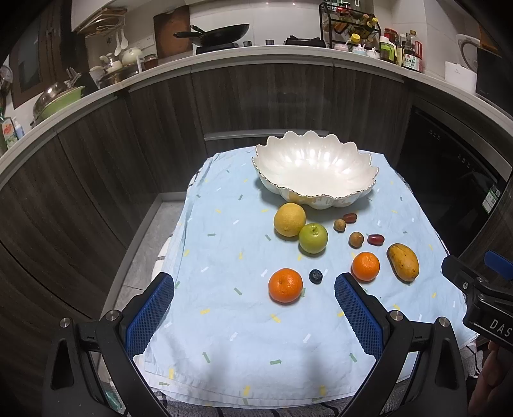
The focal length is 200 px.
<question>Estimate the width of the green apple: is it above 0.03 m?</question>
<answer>Yes</answer>
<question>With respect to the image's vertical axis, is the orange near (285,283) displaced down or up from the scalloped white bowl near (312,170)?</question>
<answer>Down</answer>
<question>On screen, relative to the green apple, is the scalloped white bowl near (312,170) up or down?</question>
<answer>Up</answer>
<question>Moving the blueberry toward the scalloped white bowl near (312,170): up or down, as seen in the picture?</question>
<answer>Up</answer>
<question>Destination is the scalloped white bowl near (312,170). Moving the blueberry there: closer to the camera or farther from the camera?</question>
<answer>Farther</answer>
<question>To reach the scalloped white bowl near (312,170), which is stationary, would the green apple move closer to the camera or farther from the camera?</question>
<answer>Farther</answer>
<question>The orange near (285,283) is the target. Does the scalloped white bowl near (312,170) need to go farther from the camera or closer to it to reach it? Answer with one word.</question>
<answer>Closer</answer>
